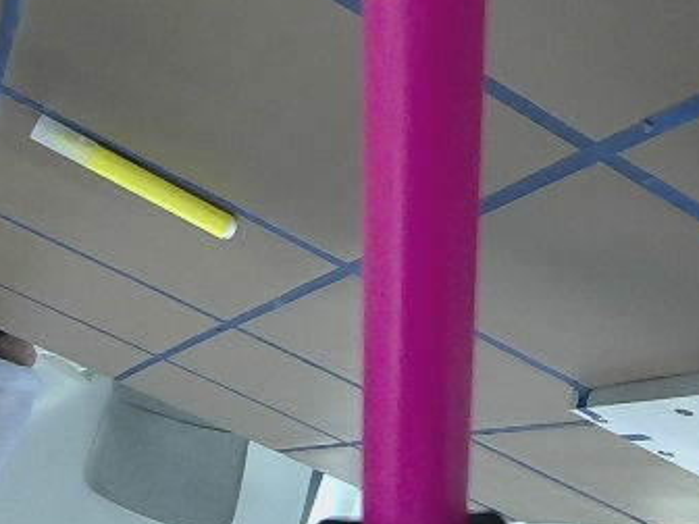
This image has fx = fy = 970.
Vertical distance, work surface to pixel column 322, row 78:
0.000 metres
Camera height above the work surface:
0.216 metres
